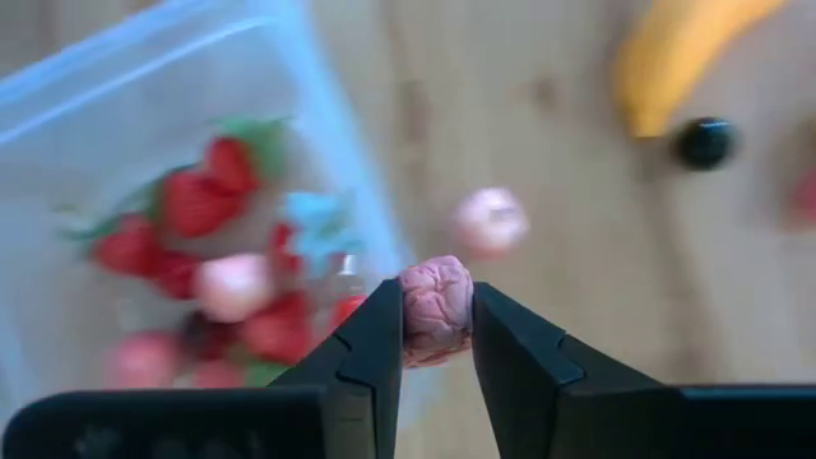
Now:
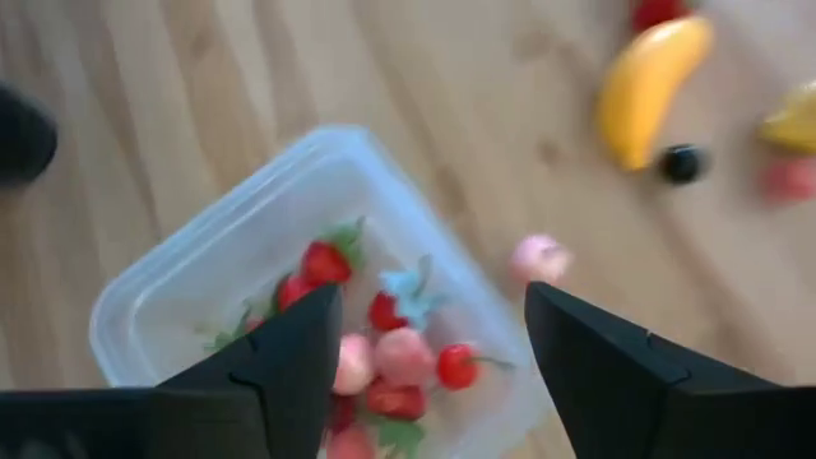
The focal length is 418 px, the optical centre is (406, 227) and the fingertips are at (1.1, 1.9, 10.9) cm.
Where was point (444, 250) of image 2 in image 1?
[372, 185]
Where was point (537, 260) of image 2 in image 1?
[483, 219]
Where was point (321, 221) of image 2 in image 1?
[231, 110]
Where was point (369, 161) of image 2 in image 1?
[297, 46]
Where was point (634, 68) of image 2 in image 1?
[683, 4]
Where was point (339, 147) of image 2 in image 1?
[260, 14]
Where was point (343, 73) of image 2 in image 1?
out of view
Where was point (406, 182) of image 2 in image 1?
[336, 85]
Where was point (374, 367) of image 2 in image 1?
[260, 299]
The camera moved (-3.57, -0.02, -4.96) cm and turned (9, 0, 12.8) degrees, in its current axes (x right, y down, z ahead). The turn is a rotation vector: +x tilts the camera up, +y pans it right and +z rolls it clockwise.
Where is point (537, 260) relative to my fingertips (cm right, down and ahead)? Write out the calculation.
In image 1: (483, 219)
Lens distortion: small
With the camera's turn undone = (483, 219) rotated by (-9, 0, -12.8) degrees = (487, 267)
Disparity in x = 487 − 537 = -50 px
Pixels from centre = 487 − 406 = 81 px
Depth = (focal length × move right − pixels from centre × move ahead) / disparity = (418 × (-3.57) − 81 × (-4.96)) / (-50) = (-1492.26 − (-401.76)) / (-50) = -1090.5 / (-50) = 21.8 cm
Right of the camera = (x − centre x) × depth / focal length = (537 − 406) × 21.8 / 418 = 6.8 cm
Down from the camera = (y − centre y) × depth / focal length = (260 − 227) × 21.8 / 418 = 1.7 cm
From the fingertips = (right, down, depth) − fingertips = (6.8, 1.7, 21.8) − (1.1, 1.9, 10.9) = (5.7, -0.2, 10.9) cm
Between the fingers? no
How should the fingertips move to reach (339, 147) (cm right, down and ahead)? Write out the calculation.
In image 1: (260, 14)
Lens distortion: small
With the camera's turn undone = (260, 14) rotated by (-9, 0, -12.8) degrees = (234, 125)
Disparity in x = 234 − 339 = -105 px
Pixels from centre = 234 − 406 = -172 px
Depth = (focal length × move right − pixels from centre × move ahead) / disparity = (418 × (-3.57) − (-172) × (-4.96)) / (-105) = (-1492.26 − 853.12) / (-105) = -2345.38 / (-105) = 22.3 cm
Right of the camera = (x − centre x) × depth / focal length = (339 − 406) × 22.3 / 418 = -3.6 cm
Down from the camera = (y − centre y) × depth / focal length = (147 − 227) × 22.3 / 418 = -4.3 cm
From the fingertips = (right, down, depth) − fingertips = (-3.6, -4.3, 22.3) − (1.1, 1.9, 10.9) = (-4.7, -6.2, 11.4) cm
Between the fingers? no
